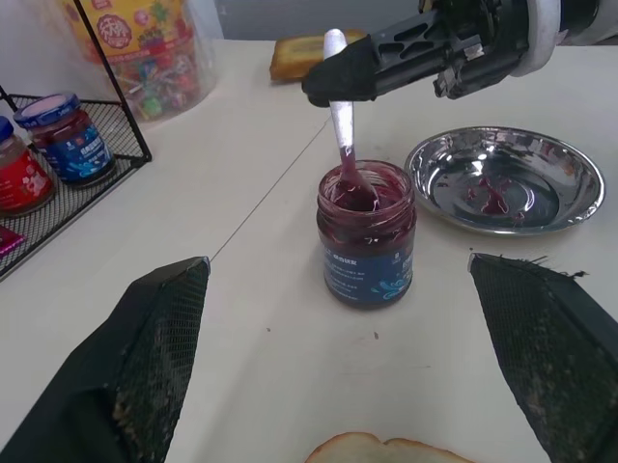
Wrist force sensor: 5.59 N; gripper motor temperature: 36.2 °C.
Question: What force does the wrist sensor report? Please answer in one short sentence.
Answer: The wrist sensor reports a force of 5.59 N.

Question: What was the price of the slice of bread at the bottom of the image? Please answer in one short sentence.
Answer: The price of the bread cannot be determined from the photo.

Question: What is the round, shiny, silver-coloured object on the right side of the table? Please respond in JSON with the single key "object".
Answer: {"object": "metal dish"}

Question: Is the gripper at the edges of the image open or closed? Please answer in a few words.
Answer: The gripper is open.

Question: Of the jam at pixel (366, 190) and the point at (537, 322), which sits deeper in the scene?
Answer: Farther: the jam at pixel (366, 190)

Question: What's the z-distance of the point at (435, 66) from the camera?
Answer: The point at (435, 66) sits about 186 mm away.

Question: Give me the depth of the point at (179, 185).
Answer: The depth is 390 mm.

Question: Quick sanity check: the point at (344, 400) more than 500 mm out from the camera?
Answer: No

